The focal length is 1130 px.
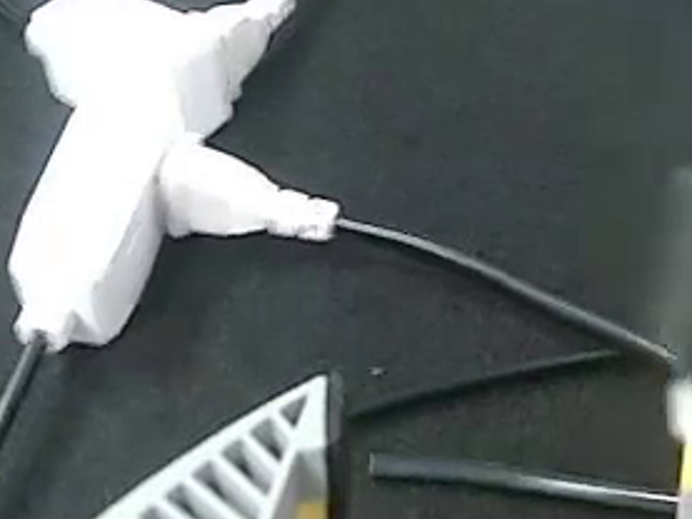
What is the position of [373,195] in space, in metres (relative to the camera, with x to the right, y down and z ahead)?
(0.007, -0.016, 0.282)

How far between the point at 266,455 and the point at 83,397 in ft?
0.476

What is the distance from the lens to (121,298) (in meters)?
0.244

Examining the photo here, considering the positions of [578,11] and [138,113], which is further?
[578,11]

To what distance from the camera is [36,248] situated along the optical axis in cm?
23.4

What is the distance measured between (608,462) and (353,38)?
14.8 cm

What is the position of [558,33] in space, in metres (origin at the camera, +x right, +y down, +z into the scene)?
(0.061, -0.065, 0.323)

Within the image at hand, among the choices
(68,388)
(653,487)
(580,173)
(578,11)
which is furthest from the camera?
(578,11)

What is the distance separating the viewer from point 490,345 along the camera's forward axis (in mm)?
252

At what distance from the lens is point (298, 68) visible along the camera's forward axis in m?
0.315

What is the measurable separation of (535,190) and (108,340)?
10.9 cm

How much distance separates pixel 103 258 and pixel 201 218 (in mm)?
28

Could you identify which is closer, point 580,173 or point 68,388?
point 68,388

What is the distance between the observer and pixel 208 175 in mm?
256

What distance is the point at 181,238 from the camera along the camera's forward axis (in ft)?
0.901

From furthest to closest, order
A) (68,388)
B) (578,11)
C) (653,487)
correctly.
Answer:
(578,11), (68,388), (653,487)

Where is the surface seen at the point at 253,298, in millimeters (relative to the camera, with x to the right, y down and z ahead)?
(-21, 9, 263)

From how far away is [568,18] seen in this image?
328 mm

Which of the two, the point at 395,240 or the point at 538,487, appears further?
the point at 395,240

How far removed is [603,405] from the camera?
0.790ft

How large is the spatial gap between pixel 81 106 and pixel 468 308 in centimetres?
10.6

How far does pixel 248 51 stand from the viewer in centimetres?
29.1
